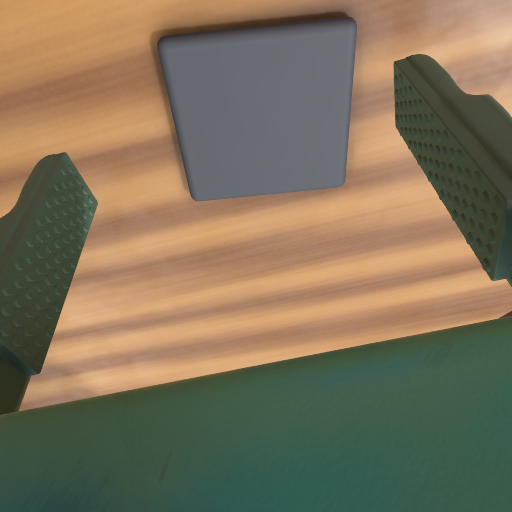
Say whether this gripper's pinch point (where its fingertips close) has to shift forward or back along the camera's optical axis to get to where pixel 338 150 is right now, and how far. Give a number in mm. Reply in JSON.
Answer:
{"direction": "forward", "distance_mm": 95}

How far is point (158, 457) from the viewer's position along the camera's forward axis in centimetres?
4.6

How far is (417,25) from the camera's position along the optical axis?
20.4 cm

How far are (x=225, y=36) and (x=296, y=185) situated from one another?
3.49 inches

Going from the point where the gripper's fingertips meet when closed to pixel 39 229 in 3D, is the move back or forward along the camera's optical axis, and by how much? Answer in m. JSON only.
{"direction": "back", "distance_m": 0.024}

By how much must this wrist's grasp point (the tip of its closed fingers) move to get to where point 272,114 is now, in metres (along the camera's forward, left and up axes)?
(0.078, -0.016, 0.034)

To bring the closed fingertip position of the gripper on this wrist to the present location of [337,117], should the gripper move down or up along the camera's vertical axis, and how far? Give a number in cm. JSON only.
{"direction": "up", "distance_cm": 3.3}

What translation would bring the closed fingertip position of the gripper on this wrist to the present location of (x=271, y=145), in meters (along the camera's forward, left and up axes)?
(0.090, -0.016, 0.021)

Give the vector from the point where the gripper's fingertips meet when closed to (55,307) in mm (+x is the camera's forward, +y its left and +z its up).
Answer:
(-25, 46, -52)

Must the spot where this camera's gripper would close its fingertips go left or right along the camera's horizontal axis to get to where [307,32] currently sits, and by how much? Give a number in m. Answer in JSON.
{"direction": "right", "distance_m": 0.031}

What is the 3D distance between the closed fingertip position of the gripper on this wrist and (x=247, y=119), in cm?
8.5

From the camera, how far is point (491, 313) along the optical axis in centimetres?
36.5

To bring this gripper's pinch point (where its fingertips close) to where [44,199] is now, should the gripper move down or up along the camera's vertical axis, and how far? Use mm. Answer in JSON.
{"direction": "down", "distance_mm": 22}

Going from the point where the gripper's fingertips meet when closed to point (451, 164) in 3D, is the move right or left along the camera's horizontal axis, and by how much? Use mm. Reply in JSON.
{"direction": "right", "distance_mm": 53}

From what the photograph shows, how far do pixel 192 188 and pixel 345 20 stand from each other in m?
0.115

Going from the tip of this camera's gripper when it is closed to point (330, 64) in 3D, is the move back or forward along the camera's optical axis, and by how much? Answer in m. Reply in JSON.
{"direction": "forward", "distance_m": 0.063}

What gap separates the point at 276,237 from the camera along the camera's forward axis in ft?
0.954

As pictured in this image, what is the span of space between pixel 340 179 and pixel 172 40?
0.378ft

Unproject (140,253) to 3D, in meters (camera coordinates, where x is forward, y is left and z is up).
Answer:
(0.293, 0.078, 0.002)

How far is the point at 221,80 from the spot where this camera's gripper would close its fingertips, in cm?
8.0
